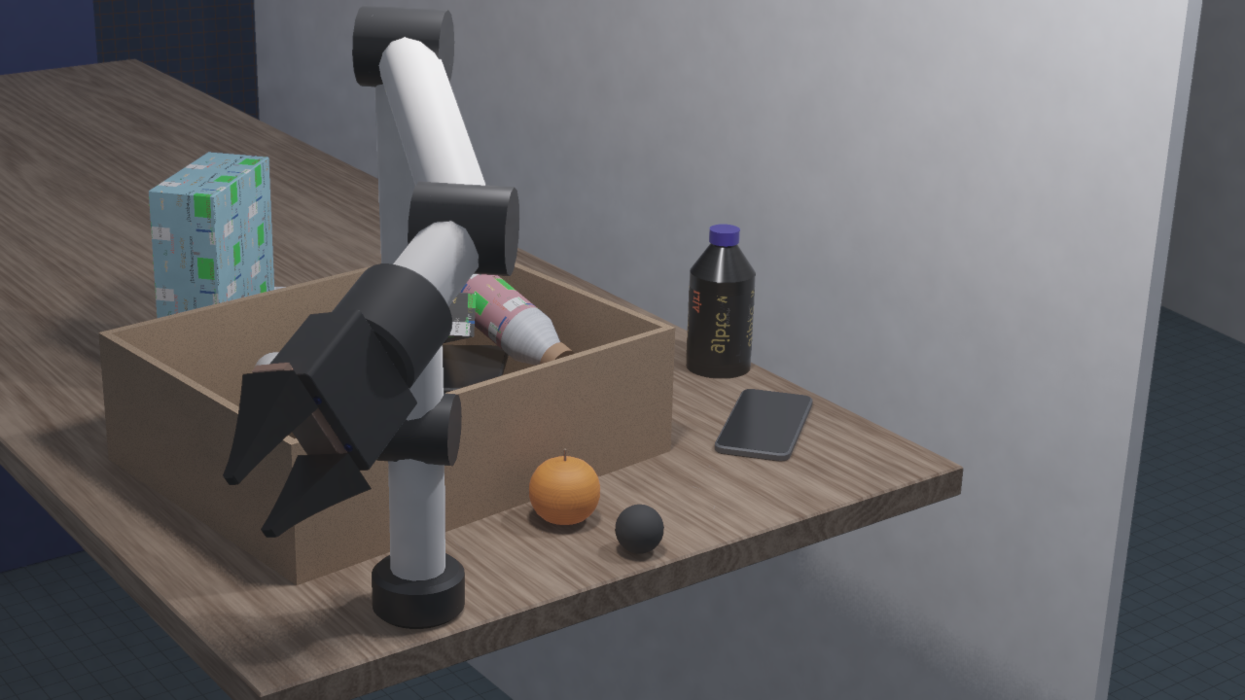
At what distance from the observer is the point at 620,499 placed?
5.431ft

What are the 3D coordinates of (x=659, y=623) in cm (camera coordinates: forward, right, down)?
(259.6, 5.0, 36.9)

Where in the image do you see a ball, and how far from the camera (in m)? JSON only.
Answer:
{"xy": [639, 529], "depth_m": 1.540}

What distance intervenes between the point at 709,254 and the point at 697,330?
0.252 feet

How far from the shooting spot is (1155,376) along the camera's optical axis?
428.6 centimetres

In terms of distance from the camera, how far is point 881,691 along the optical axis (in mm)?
2243

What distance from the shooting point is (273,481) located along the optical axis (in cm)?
148.8

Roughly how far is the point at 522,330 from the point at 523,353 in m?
0.021

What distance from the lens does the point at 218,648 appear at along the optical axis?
1.407m

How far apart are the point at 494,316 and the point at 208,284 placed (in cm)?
27.3

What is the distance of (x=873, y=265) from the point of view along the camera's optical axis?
2108 millimetres

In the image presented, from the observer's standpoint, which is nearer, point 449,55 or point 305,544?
point 449,55

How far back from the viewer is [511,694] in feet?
9.766

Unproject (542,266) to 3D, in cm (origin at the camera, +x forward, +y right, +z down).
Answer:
(221.6, -9.2, -9.6)

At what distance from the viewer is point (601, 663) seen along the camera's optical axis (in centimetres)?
274.0

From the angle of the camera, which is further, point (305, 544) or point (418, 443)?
point (305, 544)

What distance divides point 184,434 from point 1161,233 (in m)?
0.901

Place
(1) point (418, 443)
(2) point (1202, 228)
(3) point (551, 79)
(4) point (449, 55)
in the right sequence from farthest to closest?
(2) point (1202, 228)
(3) point (551, 79)
(1) point (418, 443)
(4) point (449, 55)
